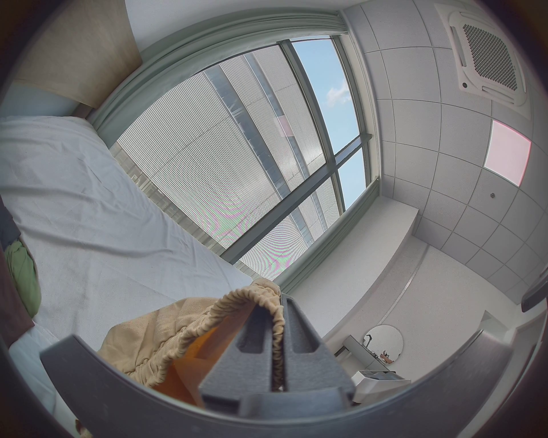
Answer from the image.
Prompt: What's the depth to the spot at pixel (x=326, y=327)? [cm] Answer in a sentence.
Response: Looking through the camera, the spot at pixel (x=326, y=327) is about 153.4 centimeters away.

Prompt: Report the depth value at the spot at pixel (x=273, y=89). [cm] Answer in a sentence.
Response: Along the camera's viewing axis, the spot at pixel (x=273, y=89) is 104.8 centimeters out.

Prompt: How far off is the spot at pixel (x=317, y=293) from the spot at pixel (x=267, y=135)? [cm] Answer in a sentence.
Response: As the crow flies, the spot at pixel (x=267, y=135) to the spot at pixel (x=317, y=293) is 201.0 centimeters.

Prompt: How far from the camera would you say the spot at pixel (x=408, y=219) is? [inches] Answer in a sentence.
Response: In this image, the depth of the spot at pixel (x=408, y=219) is roughly 77.3 inches.

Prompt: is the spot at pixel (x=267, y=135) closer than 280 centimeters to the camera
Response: yes

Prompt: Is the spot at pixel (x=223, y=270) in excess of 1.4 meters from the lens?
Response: no

